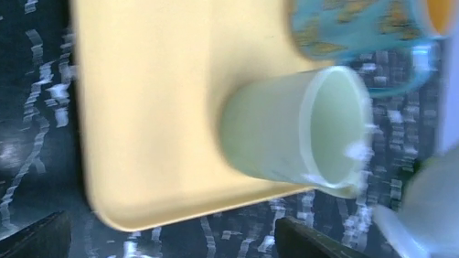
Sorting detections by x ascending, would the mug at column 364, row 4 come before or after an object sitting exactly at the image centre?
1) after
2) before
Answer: 1
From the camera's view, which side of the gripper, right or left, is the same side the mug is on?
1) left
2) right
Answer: 2
